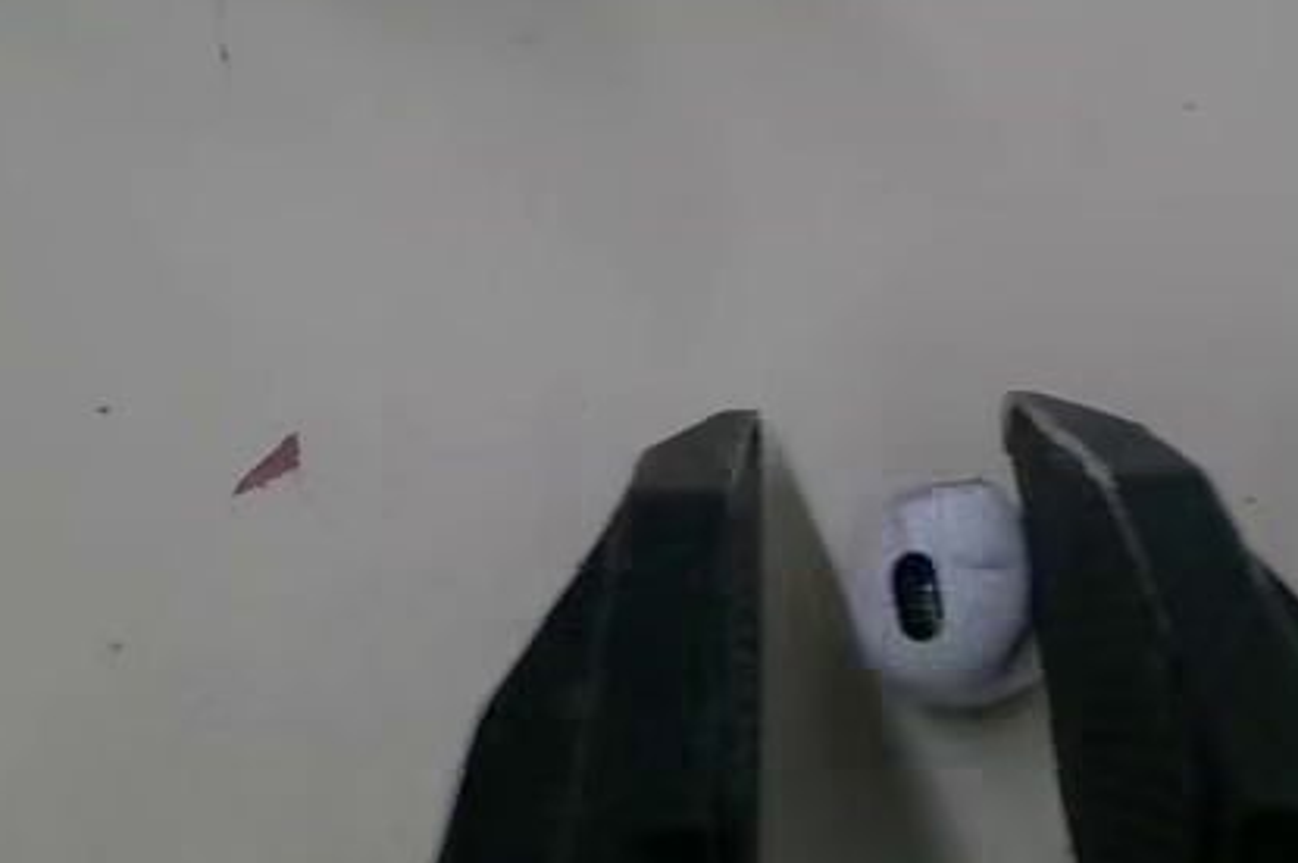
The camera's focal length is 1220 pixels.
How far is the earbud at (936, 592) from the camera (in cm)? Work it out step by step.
Real size ≈ 1.7 cm
Edge pixels: (921, 484), (953, 707)
Size in pixels = sqrt((953 - 921)^2 + (707 - 484)^2) = 225 px
Depth = focal length * real size / size in pixels = 1220 * 1.7 / 225 = 9.2 cm
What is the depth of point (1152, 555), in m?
0.071
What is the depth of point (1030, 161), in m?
0.117
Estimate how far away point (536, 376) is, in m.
0.108
